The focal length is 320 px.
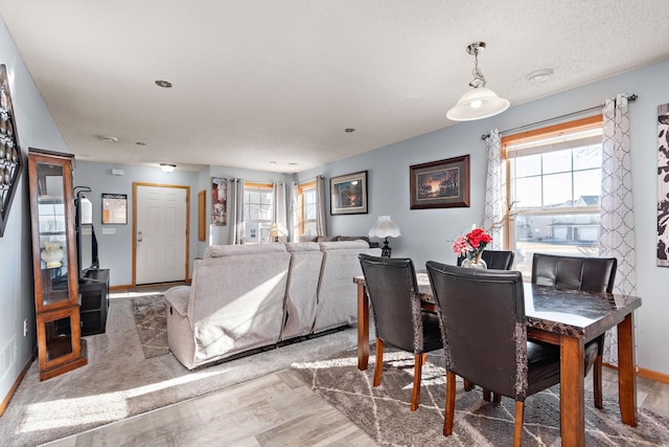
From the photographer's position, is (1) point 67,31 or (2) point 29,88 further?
(2) point 29,88

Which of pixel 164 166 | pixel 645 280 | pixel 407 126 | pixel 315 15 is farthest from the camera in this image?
pixel 164 166

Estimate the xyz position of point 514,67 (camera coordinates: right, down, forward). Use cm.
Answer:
(144, -124, 255)

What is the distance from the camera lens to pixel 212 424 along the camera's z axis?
1.88 meters

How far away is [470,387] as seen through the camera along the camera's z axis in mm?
2275

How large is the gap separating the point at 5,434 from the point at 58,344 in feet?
3.96

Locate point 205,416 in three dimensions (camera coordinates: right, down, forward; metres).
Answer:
(-0.79, 1.18, 1.96)

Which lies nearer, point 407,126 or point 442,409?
point 442,409

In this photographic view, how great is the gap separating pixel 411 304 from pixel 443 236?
7.67 ft

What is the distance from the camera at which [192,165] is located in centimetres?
640

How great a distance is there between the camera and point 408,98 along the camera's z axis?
3178 mm

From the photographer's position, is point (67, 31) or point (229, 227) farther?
point (229, 227)

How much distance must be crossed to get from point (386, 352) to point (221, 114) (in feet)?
9.98

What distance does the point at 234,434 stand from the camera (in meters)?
1.78

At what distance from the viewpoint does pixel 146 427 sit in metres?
1.84

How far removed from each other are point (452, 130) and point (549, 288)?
2.48 m

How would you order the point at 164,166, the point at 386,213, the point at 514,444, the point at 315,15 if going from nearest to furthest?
1. the point at 514,444
2. the point at 315,15
3. the point at 386,213
4. the point at 164,166

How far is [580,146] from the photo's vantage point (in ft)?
9.75

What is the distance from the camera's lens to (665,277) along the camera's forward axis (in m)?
2.43

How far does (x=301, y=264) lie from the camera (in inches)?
120

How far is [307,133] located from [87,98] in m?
2.38

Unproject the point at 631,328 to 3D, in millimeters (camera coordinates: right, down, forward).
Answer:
(1694, 596, 1821)

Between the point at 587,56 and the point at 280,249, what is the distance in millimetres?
2881
